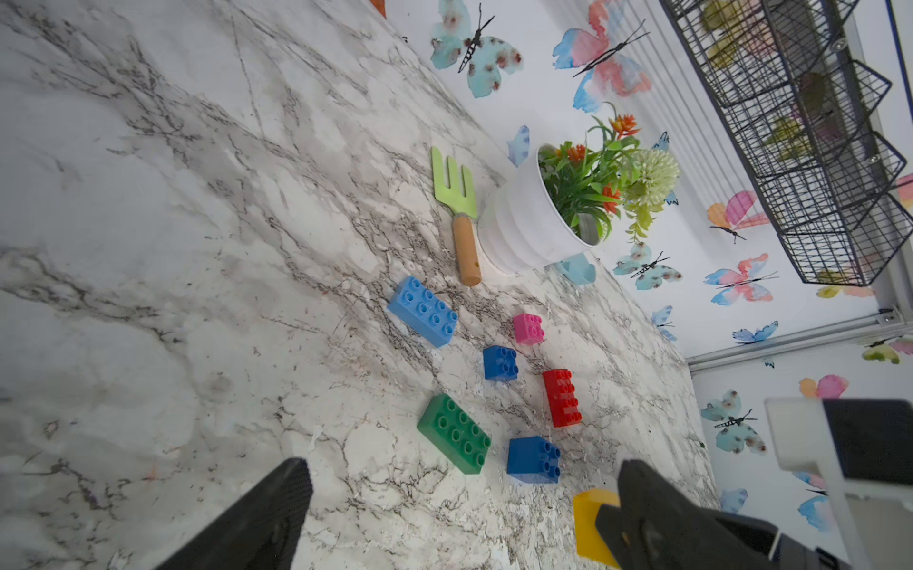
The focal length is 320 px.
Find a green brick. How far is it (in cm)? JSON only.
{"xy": [448, 426], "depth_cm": 26.7}
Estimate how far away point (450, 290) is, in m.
0.354
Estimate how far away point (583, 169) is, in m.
0.328
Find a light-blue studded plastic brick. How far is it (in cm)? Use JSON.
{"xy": [423, 311], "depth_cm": 28.9}
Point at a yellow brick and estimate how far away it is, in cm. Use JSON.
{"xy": [591, 547], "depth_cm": 19.2}
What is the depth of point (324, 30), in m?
0.367
